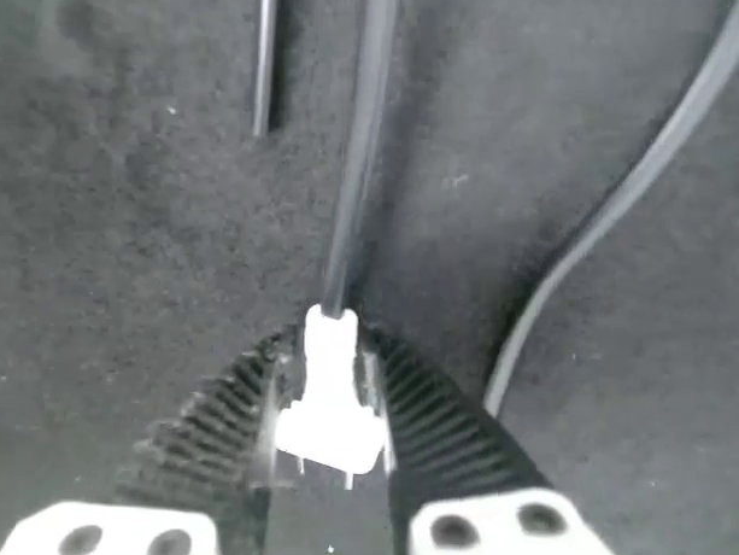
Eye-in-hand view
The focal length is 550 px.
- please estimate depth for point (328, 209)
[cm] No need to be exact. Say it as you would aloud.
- Eleven centimetres.
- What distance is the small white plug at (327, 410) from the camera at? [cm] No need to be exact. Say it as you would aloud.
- Twelve centimetres.
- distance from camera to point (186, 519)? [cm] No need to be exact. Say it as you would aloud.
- Eight centimetres.
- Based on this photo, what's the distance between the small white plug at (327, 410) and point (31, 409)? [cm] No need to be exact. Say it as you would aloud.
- Eight centimetres.
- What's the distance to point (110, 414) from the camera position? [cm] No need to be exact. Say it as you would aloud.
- Thirteen centimetres.
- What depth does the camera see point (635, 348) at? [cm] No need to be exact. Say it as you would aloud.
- Twelve centimetres.
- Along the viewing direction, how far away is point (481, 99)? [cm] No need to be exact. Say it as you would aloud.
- Ten centimetres.
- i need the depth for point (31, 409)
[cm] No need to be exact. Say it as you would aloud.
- Thirteen centimetres.
